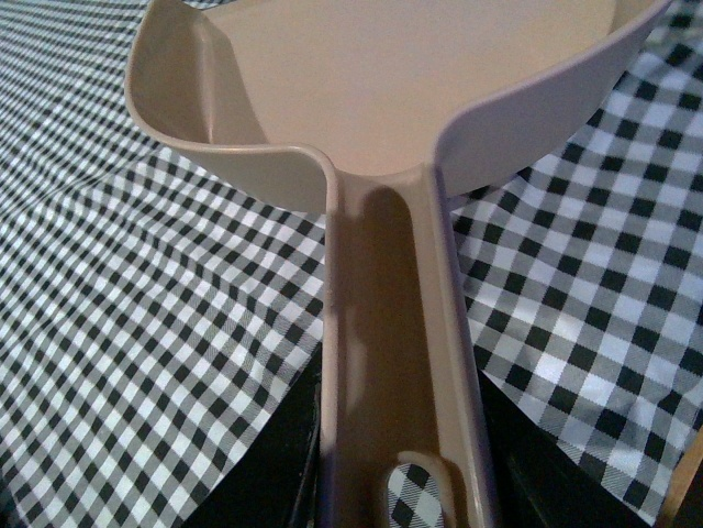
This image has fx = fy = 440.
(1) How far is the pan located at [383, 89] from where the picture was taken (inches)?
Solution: That's 8.0 in.
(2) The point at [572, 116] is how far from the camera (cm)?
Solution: Somewhere near 12.1 cm.
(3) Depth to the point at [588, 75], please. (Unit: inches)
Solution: About 4.2 in from the camera.
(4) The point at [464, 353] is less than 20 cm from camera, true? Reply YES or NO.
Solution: YES.
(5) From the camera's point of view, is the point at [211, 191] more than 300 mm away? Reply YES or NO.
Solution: YES.
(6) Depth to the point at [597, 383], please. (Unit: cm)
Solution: It's roughly 19.5 cm from the lens.
